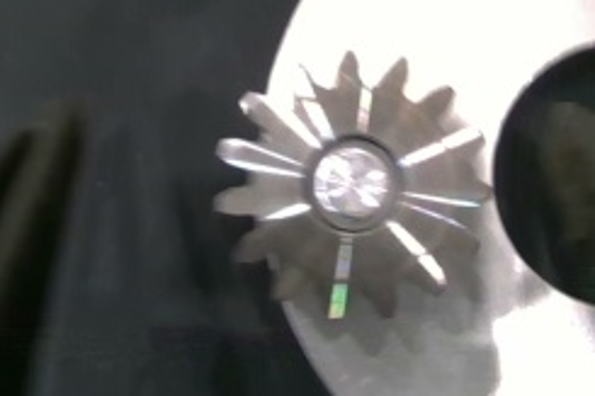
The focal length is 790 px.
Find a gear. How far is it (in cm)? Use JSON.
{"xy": [365, 193], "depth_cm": 12.7}
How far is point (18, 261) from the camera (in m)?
0.090
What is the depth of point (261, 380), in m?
0.150
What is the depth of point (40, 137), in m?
0.112
